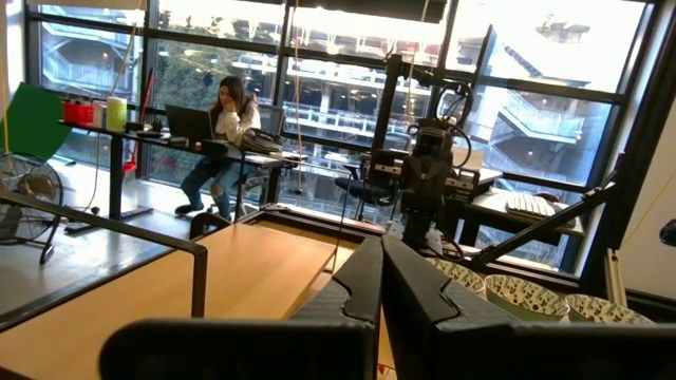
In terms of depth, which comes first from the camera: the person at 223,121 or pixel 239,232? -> Pixel 239,232.
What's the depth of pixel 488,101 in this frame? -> 2.98 m.
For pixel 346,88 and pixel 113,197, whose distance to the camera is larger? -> Pixel 346,88.
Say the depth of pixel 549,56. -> 2.76 m.
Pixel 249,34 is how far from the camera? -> 3.20 m.
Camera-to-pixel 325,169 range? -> 3.33 m.
